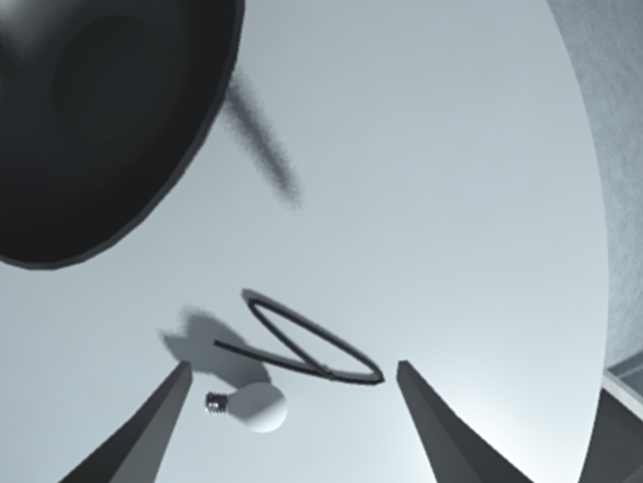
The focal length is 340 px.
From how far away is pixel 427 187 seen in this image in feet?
0.568

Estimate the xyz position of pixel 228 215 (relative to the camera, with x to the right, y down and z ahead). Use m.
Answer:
(-0.048, -0.013, 0.170)

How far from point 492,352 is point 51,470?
40.5cm

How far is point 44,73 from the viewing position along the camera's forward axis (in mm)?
139

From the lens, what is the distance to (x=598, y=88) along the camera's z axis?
2.786 feet

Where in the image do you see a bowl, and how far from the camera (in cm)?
(85, 69), 14.3 cm

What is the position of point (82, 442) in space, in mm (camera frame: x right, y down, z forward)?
(-193, 171, 200)

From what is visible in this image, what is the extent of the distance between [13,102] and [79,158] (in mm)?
64

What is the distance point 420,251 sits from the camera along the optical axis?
180 millimetres

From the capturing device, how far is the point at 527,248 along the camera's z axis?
0.604 feet

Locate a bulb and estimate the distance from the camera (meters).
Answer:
[251,406], 0.165 meters

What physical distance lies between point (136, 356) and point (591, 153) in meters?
0.323

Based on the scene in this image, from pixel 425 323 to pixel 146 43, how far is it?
220mm

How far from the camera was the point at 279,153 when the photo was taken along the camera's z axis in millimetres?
165

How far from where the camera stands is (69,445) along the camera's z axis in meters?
0.201

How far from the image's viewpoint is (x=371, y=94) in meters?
0.161
